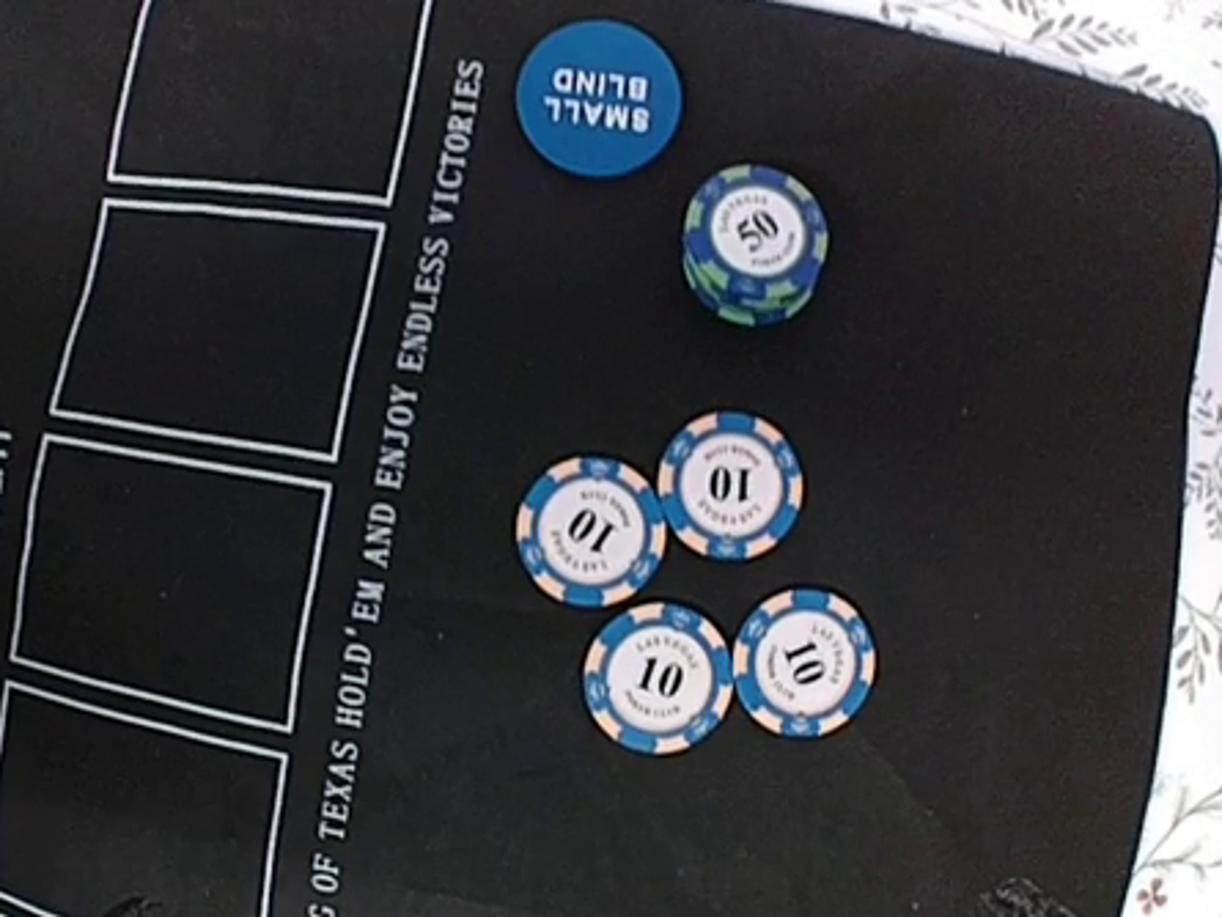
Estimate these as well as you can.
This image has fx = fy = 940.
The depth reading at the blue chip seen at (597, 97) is 259 mm.
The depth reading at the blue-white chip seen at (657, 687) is 244 mm.
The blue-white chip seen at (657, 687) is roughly 38 mm across.
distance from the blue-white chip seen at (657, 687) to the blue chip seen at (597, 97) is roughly 169 mm
